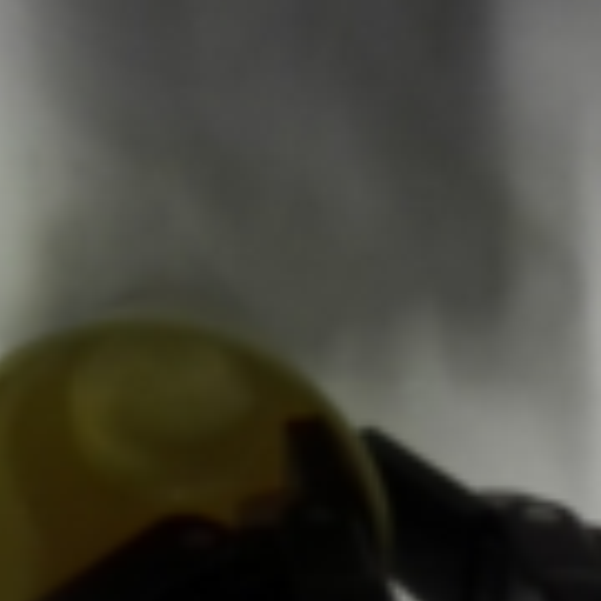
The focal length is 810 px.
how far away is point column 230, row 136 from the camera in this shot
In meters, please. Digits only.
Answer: 0.189
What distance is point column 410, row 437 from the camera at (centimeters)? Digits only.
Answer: 21.1
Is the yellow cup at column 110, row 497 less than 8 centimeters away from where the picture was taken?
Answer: No
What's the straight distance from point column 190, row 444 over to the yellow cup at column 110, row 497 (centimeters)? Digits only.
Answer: 2.3
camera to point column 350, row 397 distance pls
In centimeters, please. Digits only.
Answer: 20.7
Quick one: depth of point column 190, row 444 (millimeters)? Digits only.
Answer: 192
